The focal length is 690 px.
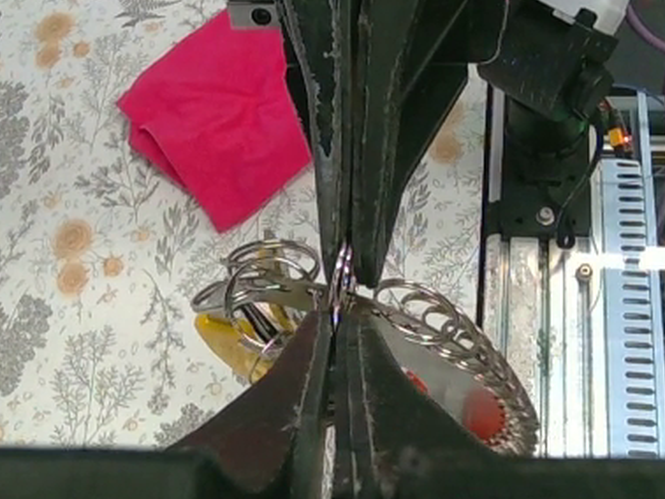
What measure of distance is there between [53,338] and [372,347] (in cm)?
53.3

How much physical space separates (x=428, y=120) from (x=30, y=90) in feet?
2.155

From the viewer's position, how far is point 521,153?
56.2cm

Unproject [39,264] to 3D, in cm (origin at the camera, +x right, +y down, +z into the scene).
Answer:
(-26.6, 1.4, 62.5)

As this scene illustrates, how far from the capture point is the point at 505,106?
56.1 centimetres

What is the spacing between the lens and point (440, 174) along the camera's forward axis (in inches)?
23.05

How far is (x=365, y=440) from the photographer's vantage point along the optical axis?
80mm

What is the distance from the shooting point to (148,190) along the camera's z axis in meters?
0.637

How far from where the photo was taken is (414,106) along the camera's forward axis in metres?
0.180

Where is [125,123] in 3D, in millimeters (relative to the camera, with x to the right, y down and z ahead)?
(-204, -124, 678)

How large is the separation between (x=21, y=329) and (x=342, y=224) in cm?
53.2

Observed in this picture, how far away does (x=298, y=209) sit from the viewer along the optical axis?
0.596 metres

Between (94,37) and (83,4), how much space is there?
0.057 metres

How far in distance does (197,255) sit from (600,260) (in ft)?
1.088

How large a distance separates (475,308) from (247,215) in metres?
0.212

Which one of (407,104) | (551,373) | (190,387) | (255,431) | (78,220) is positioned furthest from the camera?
(78,220)

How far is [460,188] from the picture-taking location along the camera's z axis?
0.576 m

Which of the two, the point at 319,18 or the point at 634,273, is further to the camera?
the point at 634,273

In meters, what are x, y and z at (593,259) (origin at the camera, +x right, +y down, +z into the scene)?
(0.203, 0.008, 0.527)

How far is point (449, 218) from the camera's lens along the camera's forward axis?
1.854ft

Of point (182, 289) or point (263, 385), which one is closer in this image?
point (263, 385)

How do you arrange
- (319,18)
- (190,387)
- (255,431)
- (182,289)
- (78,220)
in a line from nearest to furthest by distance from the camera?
(255,431) < (319,18) < (190,387) < (182,289) < (78,220)

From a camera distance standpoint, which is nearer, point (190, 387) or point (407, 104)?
point (407, 104)
